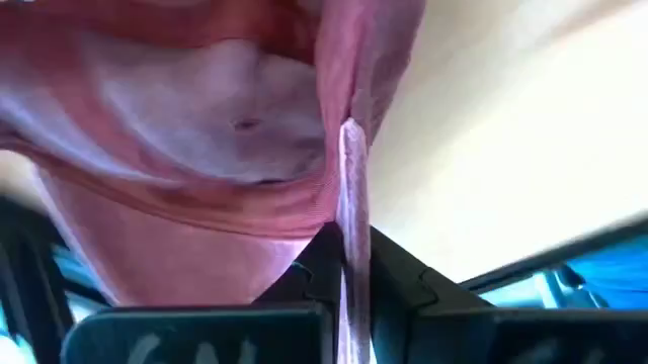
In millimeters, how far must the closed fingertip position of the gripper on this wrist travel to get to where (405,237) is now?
88

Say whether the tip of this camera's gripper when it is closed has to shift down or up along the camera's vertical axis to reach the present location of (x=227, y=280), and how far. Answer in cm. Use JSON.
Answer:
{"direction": "down", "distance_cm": 3.2}

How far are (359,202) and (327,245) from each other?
15 millimetres

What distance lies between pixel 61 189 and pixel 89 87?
0.203 feet

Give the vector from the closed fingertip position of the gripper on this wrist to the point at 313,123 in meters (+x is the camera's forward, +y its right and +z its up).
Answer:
(0.020, -0.015, 0.043)

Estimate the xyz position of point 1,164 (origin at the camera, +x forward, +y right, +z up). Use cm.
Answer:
(15.7, -15.7, 1.0)

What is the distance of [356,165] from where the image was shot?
8.2 centimetres

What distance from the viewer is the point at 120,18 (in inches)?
4.37

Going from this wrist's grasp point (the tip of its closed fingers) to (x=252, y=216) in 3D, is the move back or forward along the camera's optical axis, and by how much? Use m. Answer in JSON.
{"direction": "forward", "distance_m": 0.051}

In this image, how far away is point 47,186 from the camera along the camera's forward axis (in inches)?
6.08

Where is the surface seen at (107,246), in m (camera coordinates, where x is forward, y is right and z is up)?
(0.168, -0.113, -0.032)

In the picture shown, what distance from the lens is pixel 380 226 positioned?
0.603 ft

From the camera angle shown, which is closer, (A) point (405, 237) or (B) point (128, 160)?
(B) point (128, 160)

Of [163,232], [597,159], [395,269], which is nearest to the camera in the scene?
[395,269]

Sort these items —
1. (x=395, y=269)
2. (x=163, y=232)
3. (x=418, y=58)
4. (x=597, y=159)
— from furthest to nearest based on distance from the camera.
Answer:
(x=163, y=232) → (x=597, y=159) → (x=418, y=58) → (x=395, y=269)

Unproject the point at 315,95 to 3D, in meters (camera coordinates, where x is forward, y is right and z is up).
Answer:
(0.122, -0.004, 0.033)

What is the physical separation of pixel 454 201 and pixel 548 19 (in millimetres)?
88

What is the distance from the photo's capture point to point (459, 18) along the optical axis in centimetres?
10.6

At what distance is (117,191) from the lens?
0.522ft

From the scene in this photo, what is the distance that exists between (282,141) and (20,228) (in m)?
0.17

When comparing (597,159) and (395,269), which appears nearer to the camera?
(395,269)

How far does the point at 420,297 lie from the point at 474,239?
0.471 ft

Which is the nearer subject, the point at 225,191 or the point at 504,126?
the point at 504,126

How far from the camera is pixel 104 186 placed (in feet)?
0.52

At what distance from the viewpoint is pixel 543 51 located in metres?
0.11

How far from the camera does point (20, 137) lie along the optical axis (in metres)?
0.14

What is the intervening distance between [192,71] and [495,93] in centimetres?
11.3
